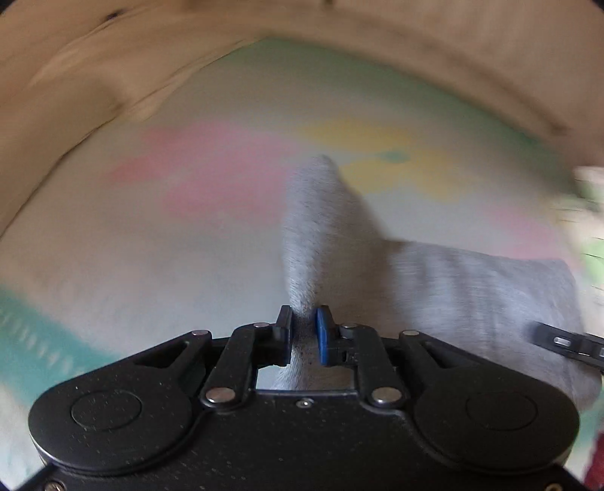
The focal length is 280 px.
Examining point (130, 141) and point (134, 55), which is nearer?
point (130, 141)

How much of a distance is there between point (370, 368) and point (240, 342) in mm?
42

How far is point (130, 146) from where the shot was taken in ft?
0.936

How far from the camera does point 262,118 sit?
13.95 inches

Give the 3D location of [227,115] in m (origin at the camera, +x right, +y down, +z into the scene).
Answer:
(-0.110, -0.190, 0.346)

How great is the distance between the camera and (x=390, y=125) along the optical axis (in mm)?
419

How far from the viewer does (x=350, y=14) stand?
2.026 ft

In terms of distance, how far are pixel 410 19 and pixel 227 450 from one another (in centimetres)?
99.3

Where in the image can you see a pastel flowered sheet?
(150, 246)

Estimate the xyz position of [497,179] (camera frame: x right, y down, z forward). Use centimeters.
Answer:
(33.9, -13.0, 41.0)

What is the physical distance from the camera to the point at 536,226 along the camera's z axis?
0.368 metres

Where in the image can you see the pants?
(471,286)

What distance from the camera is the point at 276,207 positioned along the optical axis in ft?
0.902

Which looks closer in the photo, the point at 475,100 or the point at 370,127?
the point at 370,127

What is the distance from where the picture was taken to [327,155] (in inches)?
13.15

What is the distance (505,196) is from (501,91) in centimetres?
66.3

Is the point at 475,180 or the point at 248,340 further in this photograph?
the point at 475,180

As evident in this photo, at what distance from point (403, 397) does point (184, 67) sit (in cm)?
60.4

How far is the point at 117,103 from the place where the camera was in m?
0.328
